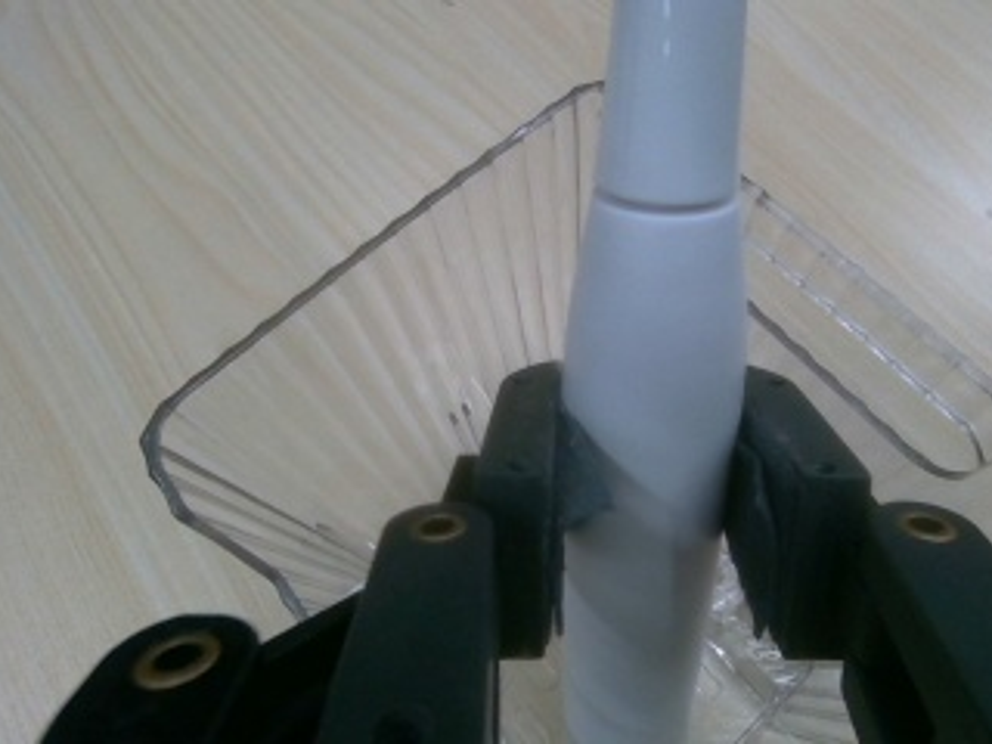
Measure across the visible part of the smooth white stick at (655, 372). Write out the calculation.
True size ≈ 2.3 cm
Edges: (565, 372), (742, 372)
Size in the image = 742 − 565 = 177 px
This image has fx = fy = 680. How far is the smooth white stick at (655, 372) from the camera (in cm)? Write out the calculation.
Depth = focal length × true size / size in the image = 680 × 2.3 / 177 = 8.8 cm
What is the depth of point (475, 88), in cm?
26.8
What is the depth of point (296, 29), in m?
0.28
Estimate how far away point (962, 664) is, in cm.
5.2
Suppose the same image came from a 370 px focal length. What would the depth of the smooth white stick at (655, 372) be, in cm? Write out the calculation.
Depth = focal length × true size / size in the image = 370 × 2.3 / 177 = 4.8 cm
